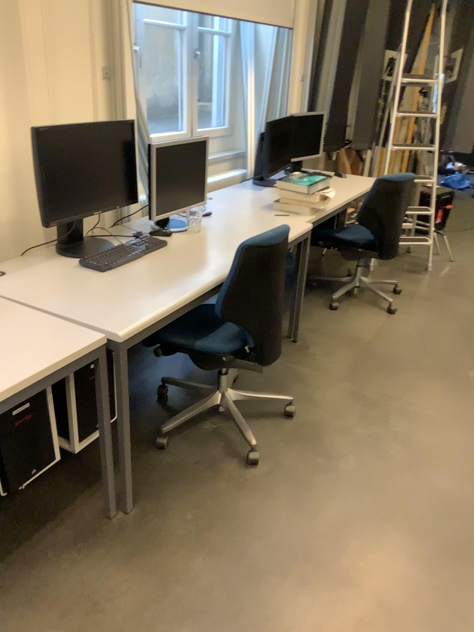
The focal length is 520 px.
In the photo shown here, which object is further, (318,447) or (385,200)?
(385,200)

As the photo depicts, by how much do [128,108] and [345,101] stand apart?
2376mm

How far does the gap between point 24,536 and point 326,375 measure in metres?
1.65

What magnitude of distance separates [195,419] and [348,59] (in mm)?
3285

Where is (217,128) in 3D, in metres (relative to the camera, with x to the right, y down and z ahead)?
(-0.17, -1.59, 4.61)

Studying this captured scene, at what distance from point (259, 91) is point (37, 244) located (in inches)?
111

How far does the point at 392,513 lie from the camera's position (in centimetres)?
194

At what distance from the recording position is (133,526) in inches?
71.9

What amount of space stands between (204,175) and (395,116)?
196 cm

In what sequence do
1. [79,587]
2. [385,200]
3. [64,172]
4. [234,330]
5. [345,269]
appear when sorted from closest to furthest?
1. [79,587]
2. [64,172]
3. [234,330]
4. [385,200]
5. [345,269]

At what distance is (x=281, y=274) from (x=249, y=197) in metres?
1.41

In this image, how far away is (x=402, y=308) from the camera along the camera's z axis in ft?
12.1

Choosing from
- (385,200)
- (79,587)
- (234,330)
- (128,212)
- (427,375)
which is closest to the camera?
(79,587)

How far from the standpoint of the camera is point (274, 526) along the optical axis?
186cm

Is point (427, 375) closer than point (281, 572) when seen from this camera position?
No

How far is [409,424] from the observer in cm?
244

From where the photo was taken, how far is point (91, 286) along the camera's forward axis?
1914 mm

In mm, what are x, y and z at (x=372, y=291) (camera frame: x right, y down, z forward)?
(1025, -133, 3916)

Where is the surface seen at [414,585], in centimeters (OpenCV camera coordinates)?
(57, 88, 167)

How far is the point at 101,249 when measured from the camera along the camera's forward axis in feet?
7.19

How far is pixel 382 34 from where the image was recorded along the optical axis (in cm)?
414

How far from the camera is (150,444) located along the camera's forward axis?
222 centimetres

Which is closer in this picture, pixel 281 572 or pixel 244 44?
pixel 281 572
